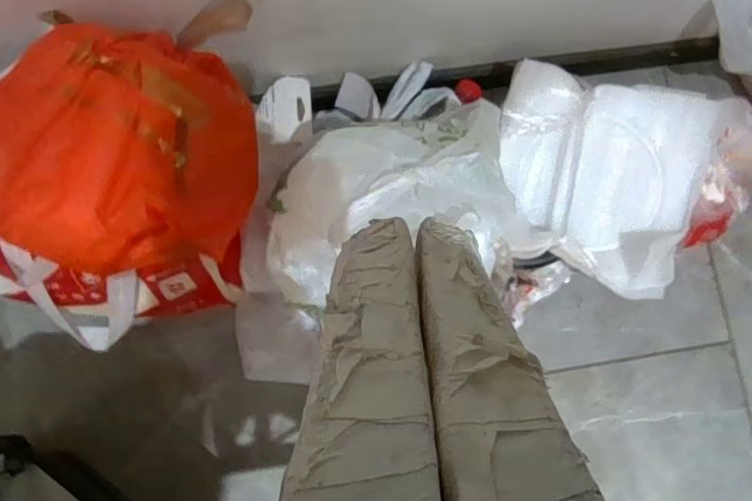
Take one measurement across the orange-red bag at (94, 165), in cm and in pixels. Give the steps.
True span ≈ 19.8 cm
Edges: (78, 24), (107, 274)
Span in pixels = √((107 - 78)² + (274 - 24)²) = 252 px
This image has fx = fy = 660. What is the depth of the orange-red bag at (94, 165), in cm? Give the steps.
Depth = focal length × true span / span in pixels = 660 × 19.8 / 252 = 51.9 cm
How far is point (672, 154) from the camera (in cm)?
66.5
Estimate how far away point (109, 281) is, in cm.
56.3
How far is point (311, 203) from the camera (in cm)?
50.3
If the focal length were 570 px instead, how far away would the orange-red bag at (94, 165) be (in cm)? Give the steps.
Depth = focal length × true span / span in pixels = 570 × 19.8 / 252 = 44.8 cm
